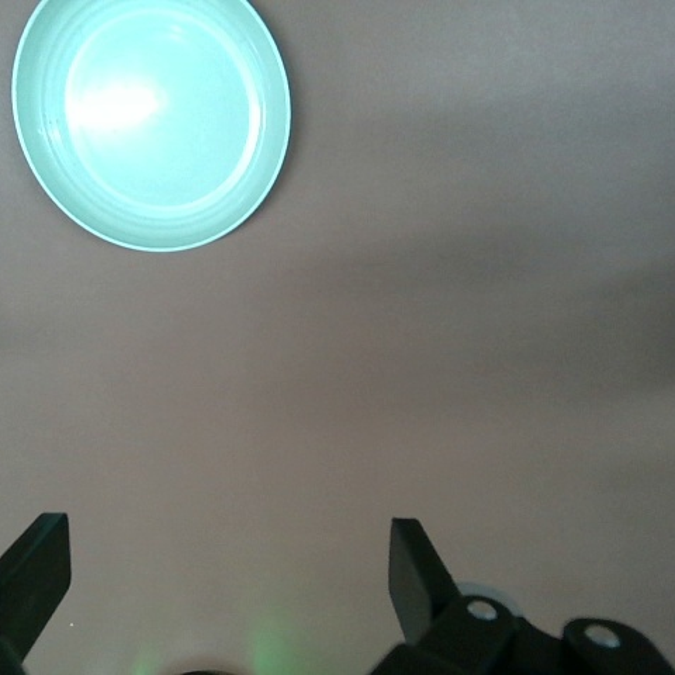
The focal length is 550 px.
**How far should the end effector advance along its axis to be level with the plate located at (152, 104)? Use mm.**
260 mm

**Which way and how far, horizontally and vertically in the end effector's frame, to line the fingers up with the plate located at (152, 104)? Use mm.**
left by 74 mm, up by 218 mm

